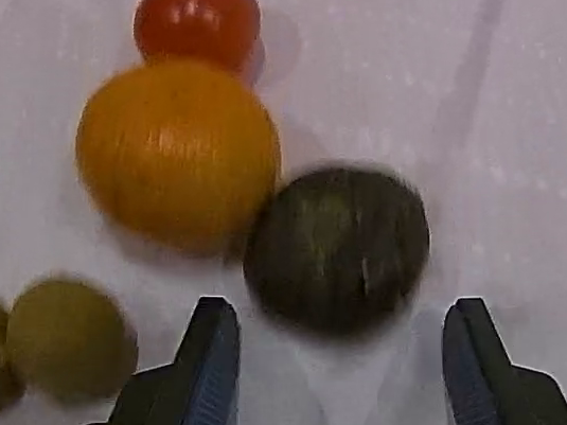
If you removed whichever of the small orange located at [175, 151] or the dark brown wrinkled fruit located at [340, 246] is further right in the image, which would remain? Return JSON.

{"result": "the small orange"}

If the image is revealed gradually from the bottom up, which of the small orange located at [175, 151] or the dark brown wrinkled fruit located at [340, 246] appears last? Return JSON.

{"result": "the small orange"}

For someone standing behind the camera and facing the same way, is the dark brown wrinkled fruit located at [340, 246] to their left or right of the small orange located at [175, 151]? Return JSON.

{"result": "right"}

